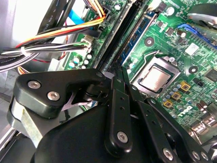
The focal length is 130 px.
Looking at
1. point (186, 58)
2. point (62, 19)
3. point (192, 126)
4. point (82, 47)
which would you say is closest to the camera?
point (62, 19)

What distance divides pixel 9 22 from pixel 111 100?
0.619 feet

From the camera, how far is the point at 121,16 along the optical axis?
14.0 centimetres

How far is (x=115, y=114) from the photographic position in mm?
77

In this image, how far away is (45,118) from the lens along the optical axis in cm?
7.2

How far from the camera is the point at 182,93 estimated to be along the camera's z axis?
0.668 ft

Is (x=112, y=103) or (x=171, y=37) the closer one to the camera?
(x=112, y=103)

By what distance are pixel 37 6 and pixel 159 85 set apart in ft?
0.632

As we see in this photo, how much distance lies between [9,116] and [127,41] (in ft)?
0.456

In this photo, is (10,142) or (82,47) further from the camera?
(10,142)

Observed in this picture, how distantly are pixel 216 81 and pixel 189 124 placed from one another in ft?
0.299

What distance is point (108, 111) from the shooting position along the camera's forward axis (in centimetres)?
8.4

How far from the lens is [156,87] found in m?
0.194

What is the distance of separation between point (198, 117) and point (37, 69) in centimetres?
28.0

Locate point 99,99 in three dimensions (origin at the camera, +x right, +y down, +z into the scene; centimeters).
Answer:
(-0.7, 1.6, 11.3)

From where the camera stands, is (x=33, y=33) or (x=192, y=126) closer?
(x=33, y=33)

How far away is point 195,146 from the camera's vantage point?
0.089 meters

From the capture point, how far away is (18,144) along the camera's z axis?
211 mm

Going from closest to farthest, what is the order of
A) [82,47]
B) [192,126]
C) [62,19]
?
1. [62,19]
2. [82,47]
3. [192,126]

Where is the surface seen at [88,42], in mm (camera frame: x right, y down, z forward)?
(-21, -41, 149)

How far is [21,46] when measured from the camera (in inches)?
4.85

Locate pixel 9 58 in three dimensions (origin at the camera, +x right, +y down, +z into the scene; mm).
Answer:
(-96, -21, 129)

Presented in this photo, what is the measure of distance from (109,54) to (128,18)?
0.049 m
